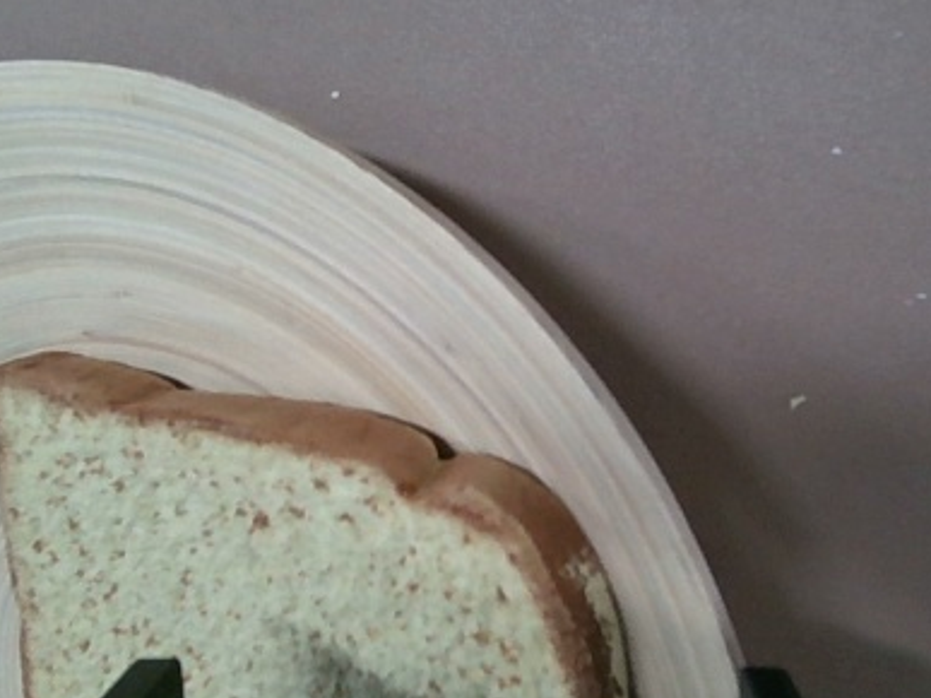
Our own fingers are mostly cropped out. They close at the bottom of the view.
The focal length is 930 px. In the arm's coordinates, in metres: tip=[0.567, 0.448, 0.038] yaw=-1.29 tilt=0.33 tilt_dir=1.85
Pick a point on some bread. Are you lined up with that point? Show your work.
Bread: at (386, 612)
Where the gripper would land: (467, 684)
Error right in the picture ≈ -0.014 m
Error up in the picture ≈ 0.012 m
Picture right, in the arm's axes = (cos(yaw), sin(yaw)) = (cos(-1.29), sin(-1.29)) = (0.277, -0.961)
Picture up, in the arm's axes = (-sin(yaw), cos(yaw)) = (0.961, 0.277)
Move = error right × picture right + error up × picture up = -0.014 × (0.277, -0.961) + 0.012 × (0.961, 0.277) = (0.008, 0.017) m
Goal = tip + move = (0.567, 0.448) + (0.008, 0.017) = (0.575, 0.465) m
Distance to move = √(0.008² + 0.017²) = 0.019 m
Lined up (within 0.02 m)? 0.019 < 0.02, so yes
